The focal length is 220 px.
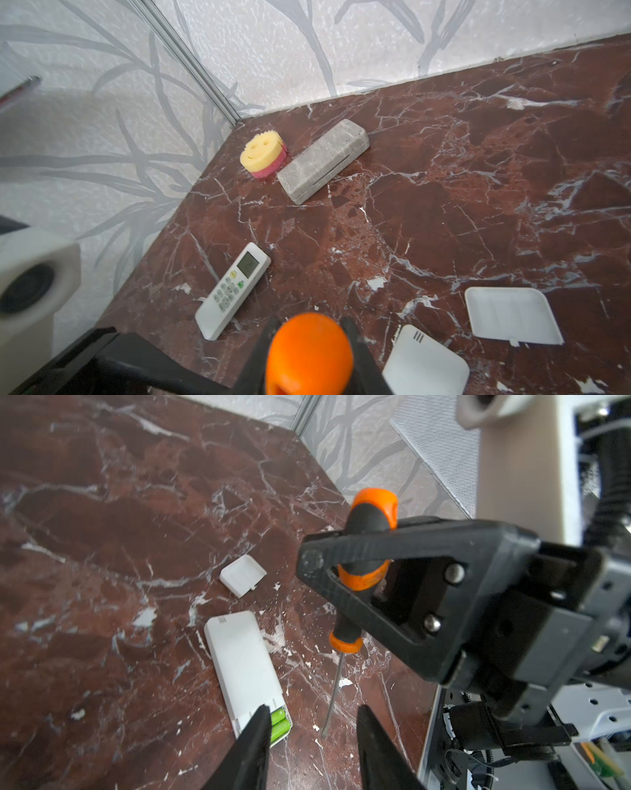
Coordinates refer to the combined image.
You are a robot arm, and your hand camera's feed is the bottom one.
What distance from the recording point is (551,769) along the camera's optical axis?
0.530 metres

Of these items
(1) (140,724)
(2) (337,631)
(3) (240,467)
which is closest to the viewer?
(2) (337,631)

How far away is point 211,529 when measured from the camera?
0.304 metres

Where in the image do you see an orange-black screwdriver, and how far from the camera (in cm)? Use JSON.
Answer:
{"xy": [372, 511], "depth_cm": 9.5}

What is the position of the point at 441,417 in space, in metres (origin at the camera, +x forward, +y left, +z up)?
(0.505, -0.290, 0.371)

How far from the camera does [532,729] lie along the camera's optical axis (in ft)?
0.933

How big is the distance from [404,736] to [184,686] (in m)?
0.301

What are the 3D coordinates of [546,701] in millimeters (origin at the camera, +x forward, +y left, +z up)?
(80, -85, -37)

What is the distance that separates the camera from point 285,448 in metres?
0.569

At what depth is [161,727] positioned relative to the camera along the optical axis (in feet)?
0.580

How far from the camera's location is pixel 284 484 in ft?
1.565

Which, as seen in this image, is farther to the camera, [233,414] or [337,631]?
[233,414]

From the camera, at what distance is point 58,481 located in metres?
0.220

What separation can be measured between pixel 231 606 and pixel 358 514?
0.692 ft

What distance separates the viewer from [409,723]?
0.342m

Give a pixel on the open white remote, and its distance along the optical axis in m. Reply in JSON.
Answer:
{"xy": [244, 665], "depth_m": 0.224}

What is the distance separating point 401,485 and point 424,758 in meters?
0.575

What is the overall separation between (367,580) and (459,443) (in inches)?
23.21

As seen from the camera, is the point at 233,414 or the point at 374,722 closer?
the point at 374,722
